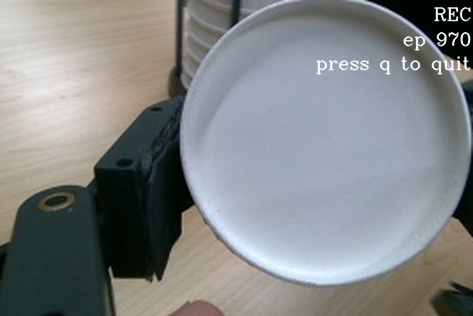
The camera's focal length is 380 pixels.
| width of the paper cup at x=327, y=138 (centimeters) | 6 |
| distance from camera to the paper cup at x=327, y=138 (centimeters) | 9 |
